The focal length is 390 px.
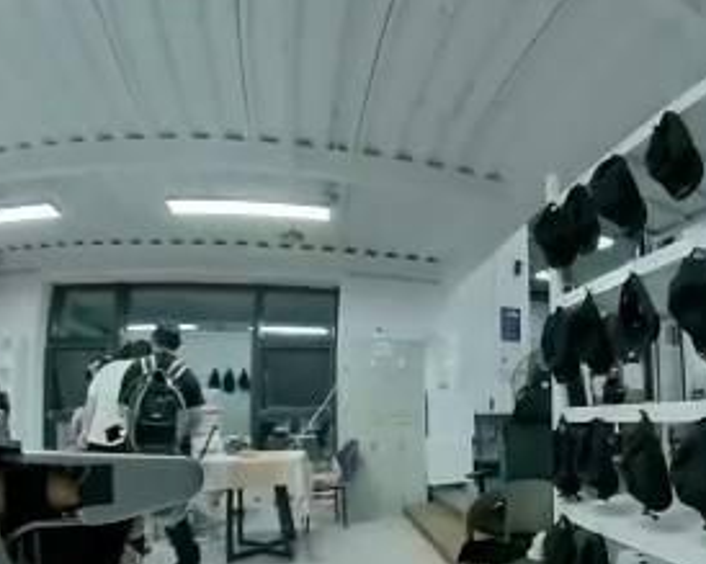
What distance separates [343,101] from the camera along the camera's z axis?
8.227ft

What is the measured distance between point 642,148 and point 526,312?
399.4 cm

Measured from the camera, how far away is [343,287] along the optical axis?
445.8 cm

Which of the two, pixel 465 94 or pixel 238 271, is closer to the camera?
pixel 465 94

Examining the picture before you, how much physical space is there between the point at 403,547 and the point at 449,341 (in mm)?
2324

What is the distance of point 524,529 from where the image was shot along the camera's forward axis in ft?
4.619

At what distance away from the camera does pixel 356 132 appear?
9.063ft

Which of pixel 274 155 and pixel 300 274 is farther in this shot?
pixel 300 274

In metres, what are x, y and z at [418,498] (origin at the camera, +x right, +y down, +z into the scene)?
(0.516, 2.077, 3.416)

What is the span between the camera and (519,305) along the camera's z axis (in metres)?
4.665

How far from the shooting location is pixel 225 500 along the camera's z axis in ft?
8.683

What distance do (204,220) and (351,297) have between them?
5.356ft

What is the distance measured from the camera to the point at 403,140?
2784 mm

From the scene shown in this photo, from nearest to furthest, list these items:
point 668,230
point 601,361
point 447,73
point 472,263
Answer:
point 601,361
point 668,230
point 447,73
point 472,263

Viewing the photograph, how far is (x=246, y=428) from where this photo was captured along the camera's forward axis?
4156 mm

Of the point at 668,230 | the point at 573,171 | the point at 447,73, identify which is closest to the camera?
the point at 668,230

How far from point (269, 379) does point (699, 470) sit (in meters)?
4.145

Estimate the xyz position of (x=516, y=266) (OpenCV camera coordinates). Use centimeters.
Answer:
(207.9, -27.8, 490.9)

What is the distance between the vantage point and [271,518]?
315.3 cm

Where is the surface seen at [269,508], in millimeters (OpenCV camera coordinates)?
(-892, 1951, 3335)

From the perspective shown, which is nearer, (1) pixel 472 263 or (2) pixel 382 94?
(2) pixel 382 94

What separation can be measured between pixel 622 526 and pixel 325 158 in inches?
110.33

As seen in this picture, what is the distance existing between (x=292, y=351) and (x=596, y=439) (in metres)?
3.760
